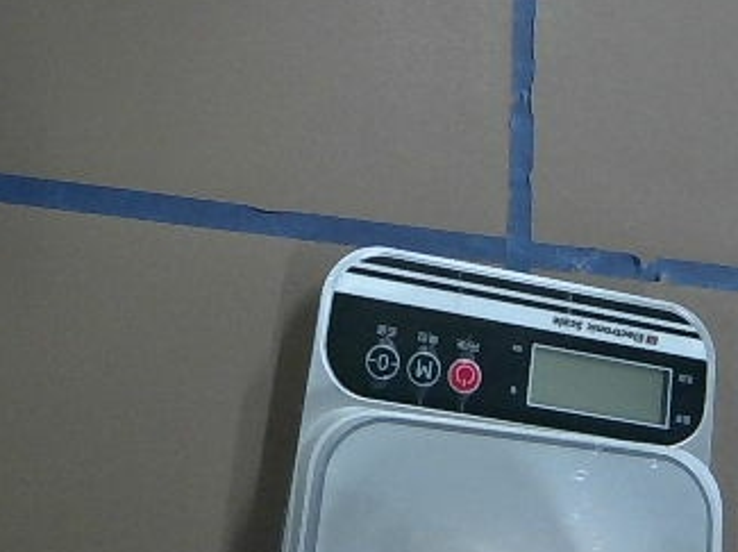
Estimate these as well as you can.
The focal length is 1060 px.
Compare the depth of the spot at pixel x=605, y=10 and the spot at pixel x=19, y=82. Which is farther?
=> The spot at pixel x=605, y=10, I'd say.
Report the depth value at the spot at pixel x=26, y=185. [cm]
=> About 35.2 cm.
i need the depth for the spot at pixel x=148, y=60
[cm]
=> The camera is 36.8 cm from the spot at pixel x=148, y=60.
